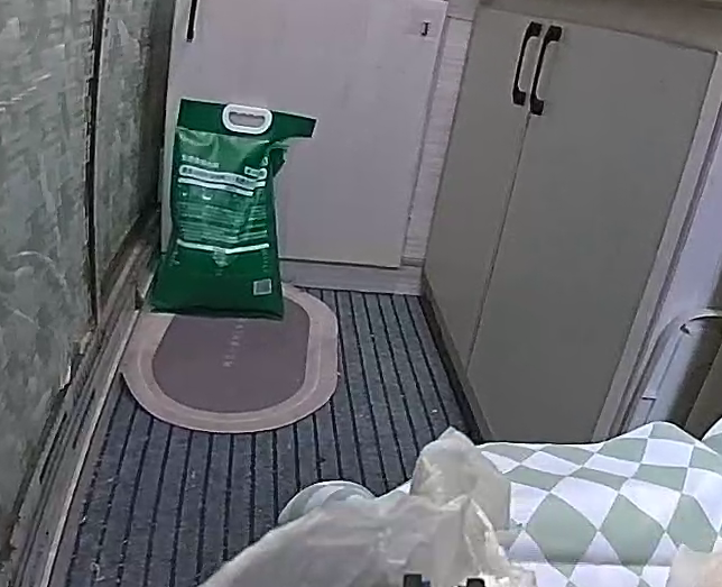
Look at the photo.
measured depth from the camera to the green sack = 1.314 m
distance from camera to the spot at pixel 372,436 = 1.070 m
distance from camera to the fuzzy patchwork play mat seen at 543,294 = fuzzy patchwork play mat not visible
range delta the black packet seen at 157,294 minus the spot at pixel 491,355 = not visible
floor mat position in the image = 231,376
